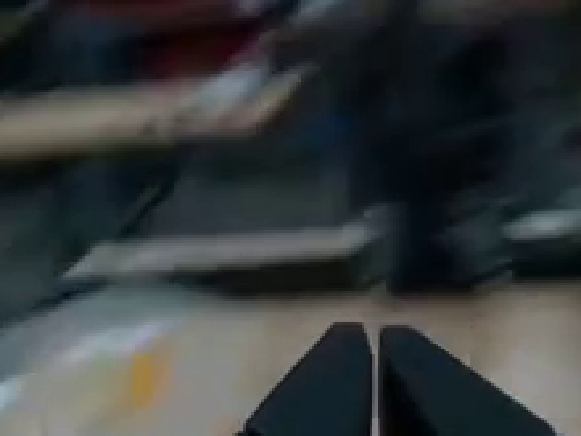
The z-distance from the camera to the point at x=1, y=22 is 200 inches.
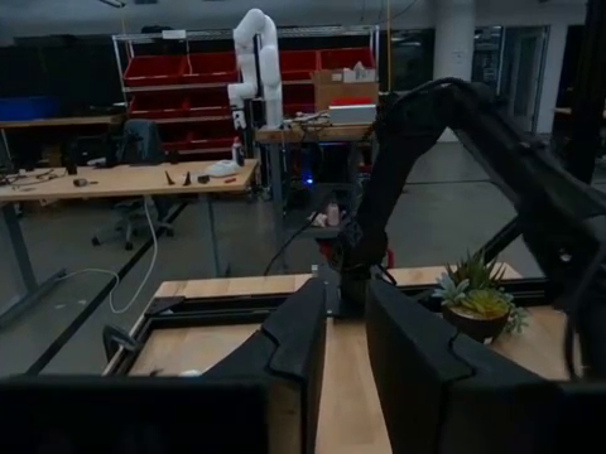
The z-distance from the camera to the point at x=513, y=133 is 15 inches.
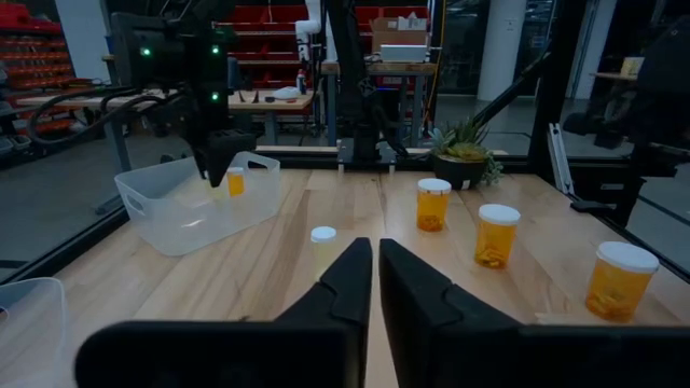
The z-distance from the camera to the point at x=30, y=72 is 162 inches.
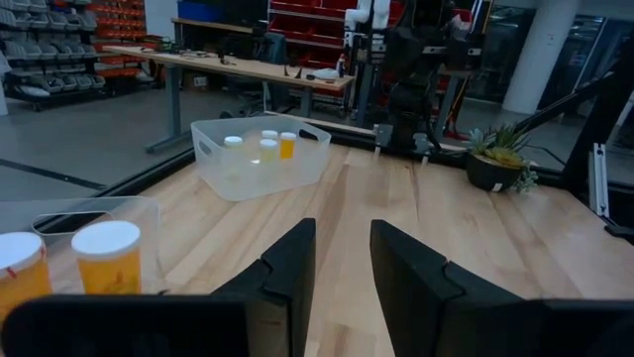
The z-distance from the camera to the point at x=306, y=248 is 3 inches.
